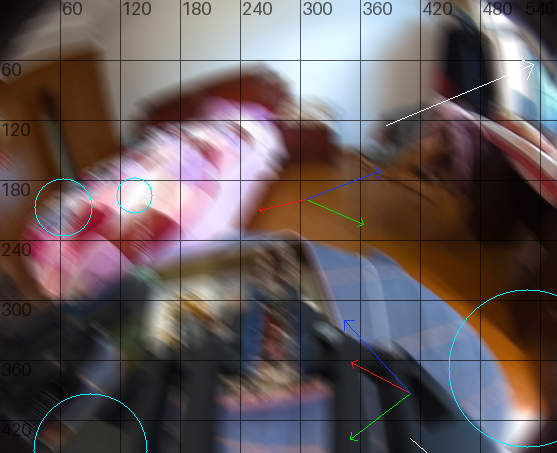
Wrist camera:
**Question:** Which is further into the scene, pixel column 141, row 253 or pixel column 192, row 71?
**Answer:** I think pixel column 192, row 71.

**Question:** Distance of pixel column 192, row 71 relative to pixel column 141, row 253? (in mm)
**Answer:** approx 2391 mm

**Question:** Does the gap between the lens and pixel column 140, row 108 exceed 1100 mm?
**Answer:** Yes

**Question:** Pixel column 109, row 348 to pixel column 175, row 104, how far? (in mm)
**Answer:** 2605 mm or so.

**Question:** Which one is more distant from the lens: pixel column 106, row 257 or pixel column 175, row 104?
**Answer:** I'd go with pixel column 175, row 104.

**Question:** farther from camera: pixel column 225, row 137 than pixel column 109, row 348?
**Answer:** Yes

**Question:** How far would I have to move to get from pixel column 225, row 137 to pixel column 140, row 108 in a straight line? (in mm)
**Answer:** It's about 2252 mm.

